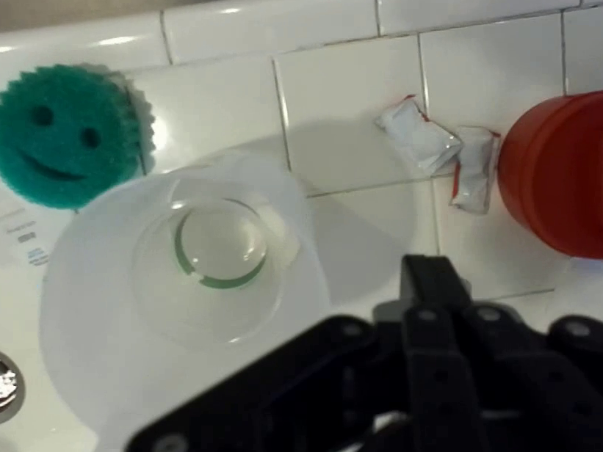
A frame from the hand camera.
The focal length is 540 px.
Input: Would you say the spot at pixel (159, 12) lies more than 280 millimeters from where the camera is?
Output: Yep
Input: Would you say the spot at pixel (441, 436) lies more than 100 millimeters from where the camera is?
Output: Nope
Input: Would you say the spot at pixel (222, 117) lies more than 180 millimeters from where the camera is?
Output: Yep
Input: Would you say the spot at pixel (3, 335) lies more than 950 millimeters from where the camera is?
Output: Nope
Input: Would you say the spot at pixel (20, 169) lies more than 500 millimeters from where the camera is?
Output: Nope
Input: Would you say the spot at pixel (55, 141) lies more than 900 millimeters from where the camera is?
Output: Nope
